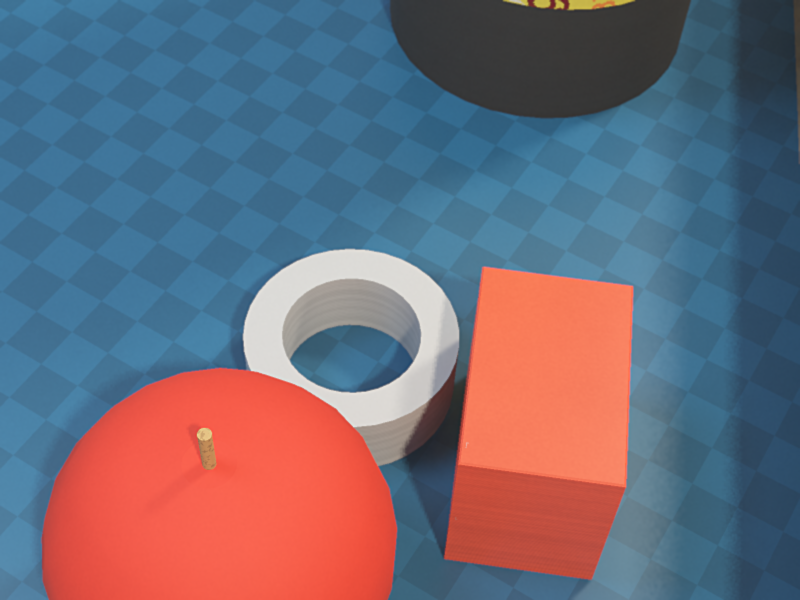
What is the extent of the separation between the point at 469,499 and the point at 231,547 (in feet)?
0.20

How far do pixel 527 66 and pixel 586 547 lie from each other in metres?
0.14

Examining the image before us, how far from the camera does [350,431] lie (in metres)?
0.25

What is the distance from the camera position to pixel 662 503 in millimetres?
297

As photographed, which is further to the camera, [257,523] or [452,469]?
[452,469]

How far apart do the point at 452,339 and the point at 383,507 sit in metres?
0.06

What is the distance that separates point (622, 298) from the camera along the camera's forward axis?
0.28 m

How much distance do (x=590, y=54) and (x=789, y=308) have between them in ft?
0.28

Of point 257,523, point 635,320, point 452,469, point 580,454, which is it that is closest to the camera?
point 257,523

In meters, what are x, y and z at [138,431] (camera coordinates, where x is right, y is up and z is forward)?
(-0.047, -0.024, 0.235)

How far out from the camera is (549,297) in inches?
10.90

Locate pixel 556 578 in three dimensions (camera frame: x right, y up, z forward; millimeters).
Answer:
(34, -61, 285)

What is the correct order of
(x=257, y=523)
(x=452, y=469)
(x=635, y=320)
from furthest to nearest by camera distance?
(x=635, y=320), (x=452, y=469), (x=257, y=523)

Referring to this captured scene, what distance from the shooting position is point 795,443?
30.8cm

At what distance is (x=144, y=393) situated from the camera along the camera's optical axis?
24.6 centimetres

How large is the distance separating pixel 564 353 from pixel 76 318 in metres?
0.13

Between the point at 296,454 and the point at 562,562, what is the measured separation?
7.7 cm

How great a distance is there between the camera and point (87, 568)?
0.743 feet

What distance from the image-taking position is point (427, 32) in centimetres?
36.3

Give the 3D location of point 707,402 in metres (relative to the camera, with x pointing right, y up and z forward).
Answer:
(0.074, -0.025, 0.314)

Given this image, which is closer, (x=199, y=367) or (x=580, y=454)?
(x=580, y=454)

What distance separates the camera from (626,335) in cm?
27.2

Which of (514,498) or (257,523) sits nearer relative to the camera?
(257,523)
